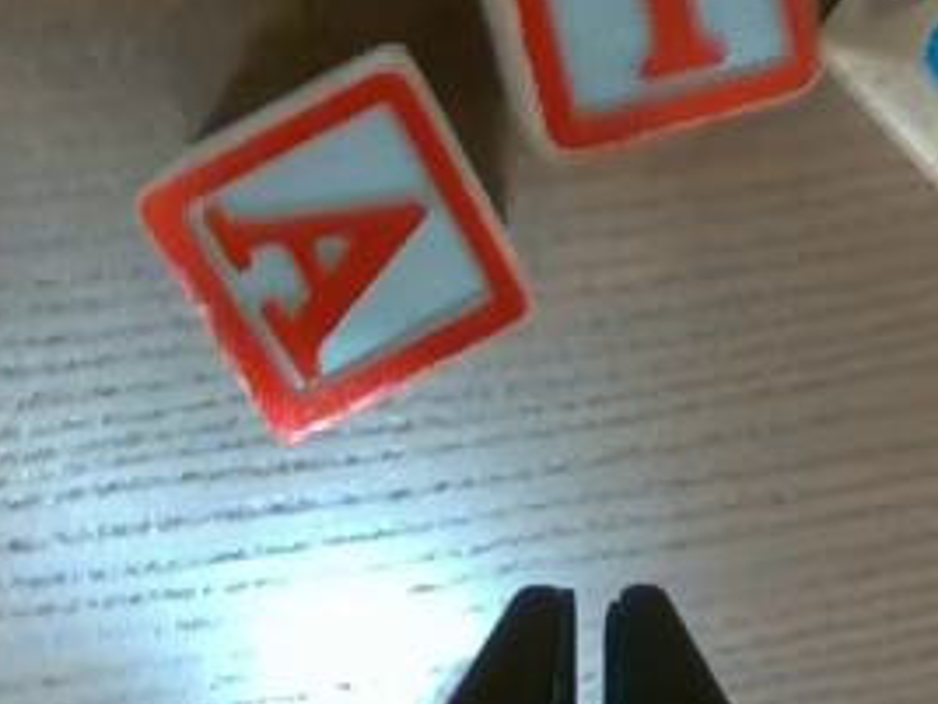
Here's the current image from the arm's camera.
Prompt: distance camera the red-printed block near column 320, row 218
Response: About 11.1 cm.

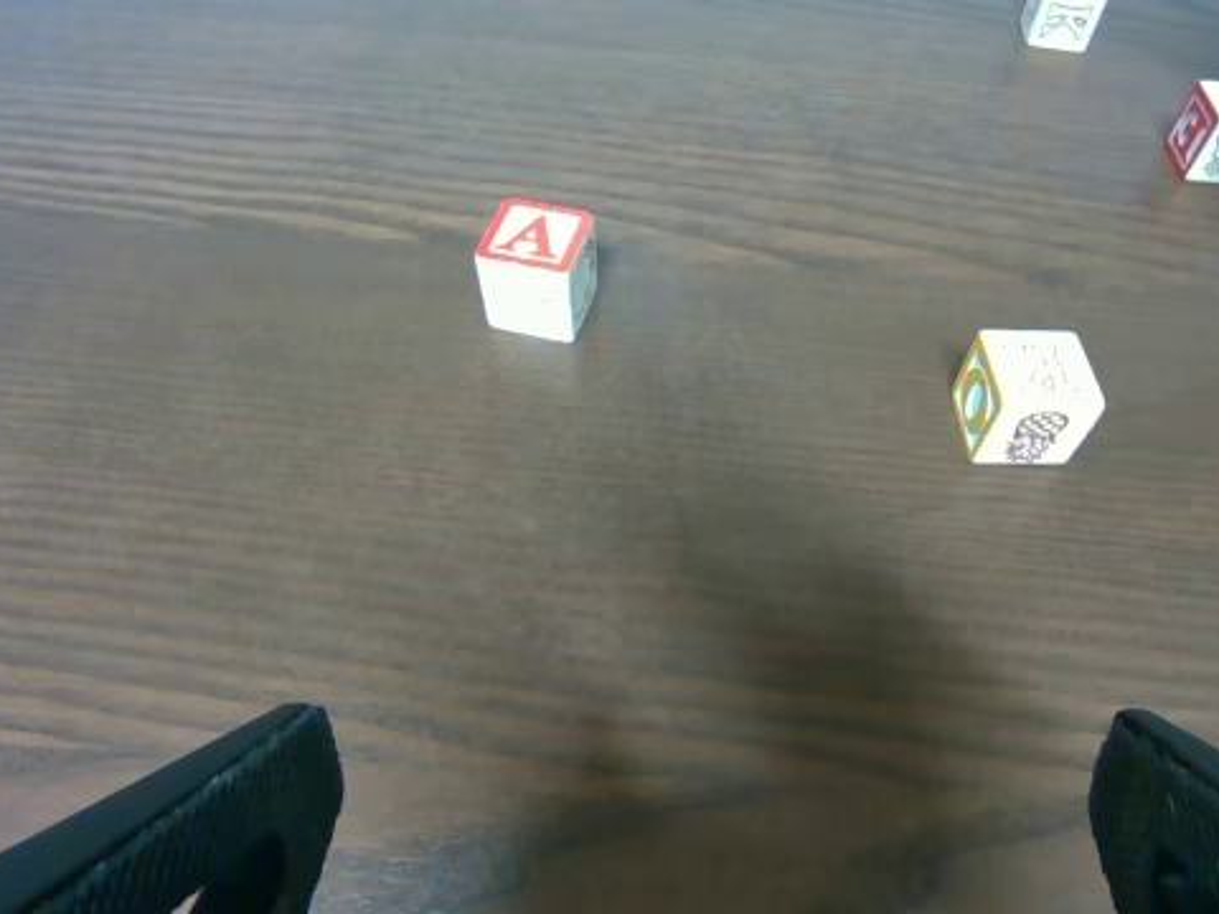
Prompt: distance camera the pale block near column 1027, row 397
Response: About 23.0 cm.

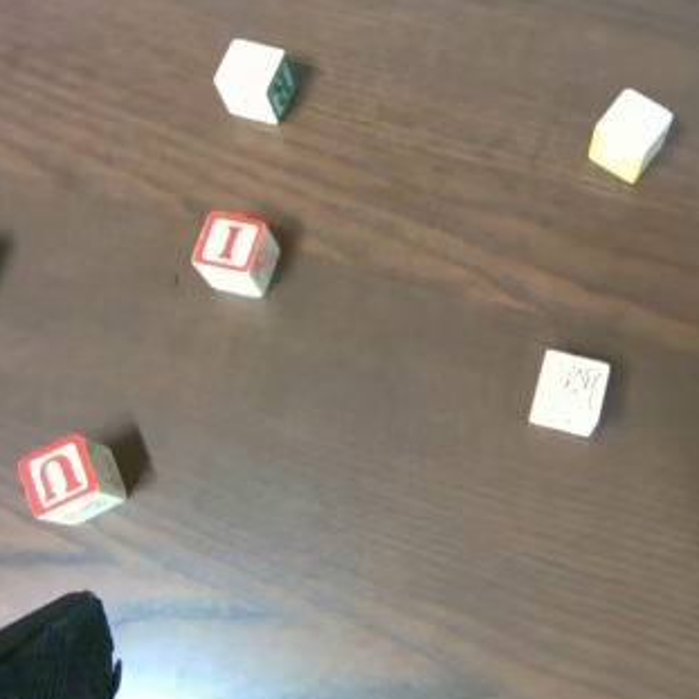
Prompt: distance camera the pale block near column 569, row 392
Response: About 33.5 cm.

